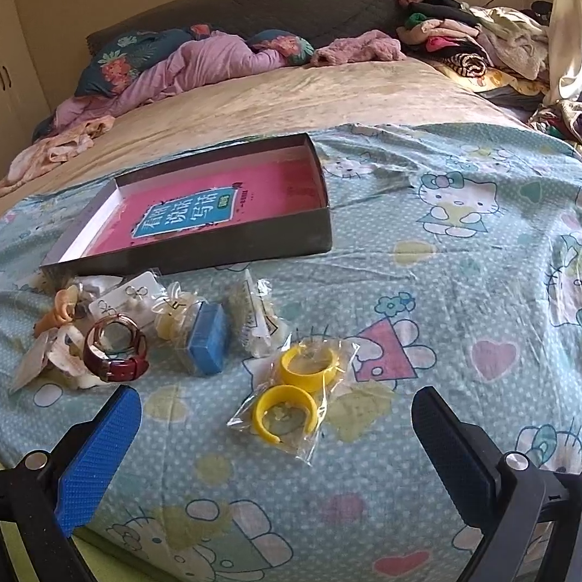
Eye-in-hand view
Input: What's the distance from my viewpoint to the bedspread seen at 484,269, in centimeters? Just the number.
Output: 22.7
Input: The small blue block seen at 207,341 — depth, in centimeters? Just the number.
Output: 20.9
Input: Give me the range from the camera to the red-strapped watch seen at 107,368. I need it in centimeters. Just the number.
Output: 19.2
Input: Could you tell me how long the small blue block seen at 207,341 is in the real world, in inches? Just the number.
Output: 1.9
